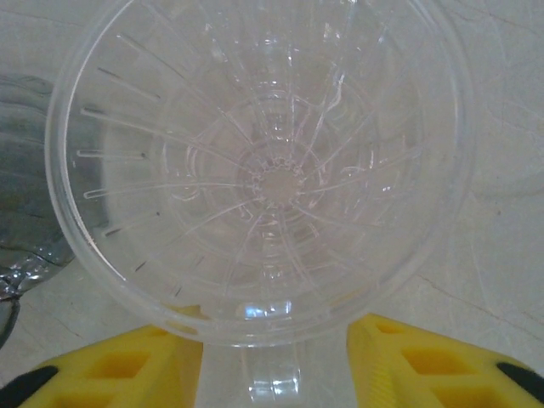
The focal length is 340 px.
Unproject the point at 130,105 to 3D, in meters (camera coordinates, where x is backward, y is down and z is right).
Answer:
(-0.149, -0.044, -0.062)

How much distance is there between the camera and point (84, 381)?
60 mm

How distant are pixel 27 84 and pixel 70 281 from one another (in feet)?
0.386

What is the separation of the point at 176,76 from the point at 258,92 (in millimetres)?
39

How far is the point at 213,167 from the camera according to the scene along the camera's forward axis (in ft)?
0.506

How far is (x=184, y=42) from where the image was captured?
15.7 cm

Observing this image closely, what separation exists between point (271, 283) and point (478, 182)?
102 millimetres

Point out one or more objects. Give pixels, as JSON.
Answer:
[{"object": "clear dripper", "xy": [263, 171]}]

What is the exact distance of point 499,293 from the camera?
0.458ft

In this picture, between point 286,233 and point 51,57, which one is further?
point 51,57

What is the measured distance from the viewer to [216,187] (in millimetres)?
153

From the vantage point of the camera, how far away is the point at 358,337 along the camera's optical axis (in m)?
0.084

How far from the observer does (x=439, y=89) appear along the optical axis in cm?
14.8

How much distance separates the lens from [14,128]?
0.183m

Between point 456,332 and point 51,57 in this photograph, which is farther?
point 51,57

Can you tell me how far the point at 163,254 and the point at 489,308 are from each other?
140 millimetres

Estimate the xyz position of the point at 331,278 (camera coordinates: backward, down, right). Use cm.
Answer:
(-14.2, 3.1, 2.7)
